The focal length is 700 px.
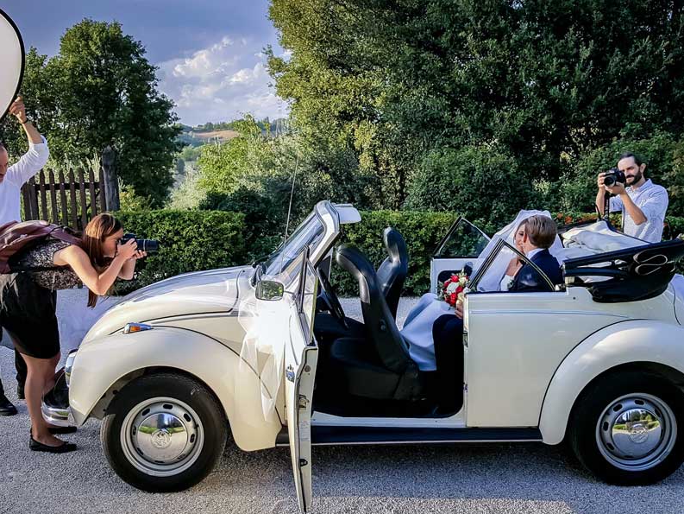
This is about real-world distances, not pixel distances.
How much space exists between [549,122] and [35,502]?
12934mm

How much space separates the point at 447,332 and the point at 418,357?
0.39m

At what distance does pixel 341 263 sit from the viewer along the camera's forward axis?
3.96 metres

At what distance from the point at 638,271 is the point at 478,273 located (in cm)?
88

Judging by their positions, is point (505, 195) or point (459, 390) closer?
point (459, 390)

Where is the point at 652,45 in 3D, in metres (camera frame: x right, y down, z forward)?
(6.06, -4.12, 13.82)

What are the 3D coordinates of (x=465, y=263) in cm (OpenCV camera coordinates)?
(91, 5, 522)

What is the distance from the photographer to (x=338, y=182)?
15122 millimetres

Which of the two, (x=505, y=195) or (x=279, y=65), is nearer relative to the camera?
(x=505, y=195)

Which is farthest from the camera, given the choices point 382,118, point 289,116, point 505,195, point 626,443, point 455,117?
point 289,116

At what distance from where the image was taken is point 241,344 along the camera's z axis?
3840 mm

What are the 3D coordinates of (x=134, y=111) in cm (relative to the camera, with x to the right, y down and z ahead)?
(-932, -650, 3157)

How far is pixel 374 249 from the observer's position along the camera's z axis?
955 centimetres

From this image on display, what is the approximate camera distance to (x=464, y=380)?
390cm

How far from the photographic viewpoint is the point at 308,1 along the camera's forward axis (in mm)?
23719

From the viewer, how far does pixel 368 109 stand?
2242 cm

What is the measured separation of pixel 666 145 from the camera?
1139 centimetres

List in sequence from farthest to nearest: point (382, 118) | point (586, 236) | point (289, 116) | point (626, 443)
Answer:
point (289, 116) → point (382, 118) → point (586, 236) → point (626, 443)

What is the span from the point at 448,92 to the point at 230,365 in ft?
40.6

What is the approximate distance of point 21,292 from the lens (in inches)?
166

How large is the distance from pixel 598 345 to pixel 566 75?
37.0 ft

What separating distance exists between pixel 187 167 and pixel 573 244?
50.4 meters

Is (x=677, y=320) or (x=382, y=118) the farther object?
(x=382, y=118)
